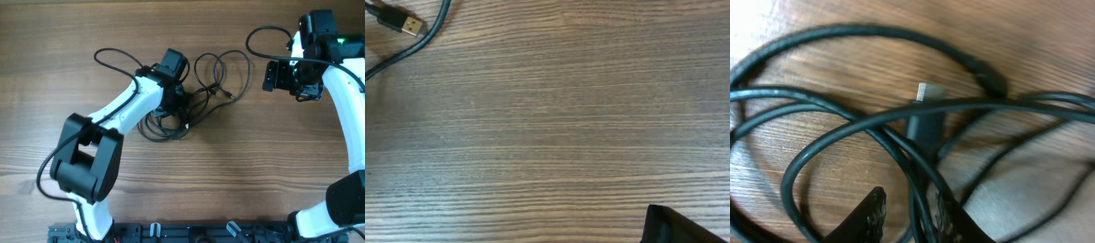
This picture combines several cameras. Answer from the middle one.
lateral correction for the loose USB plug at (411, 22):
left
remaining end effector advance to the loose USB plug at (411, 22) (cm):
19.2
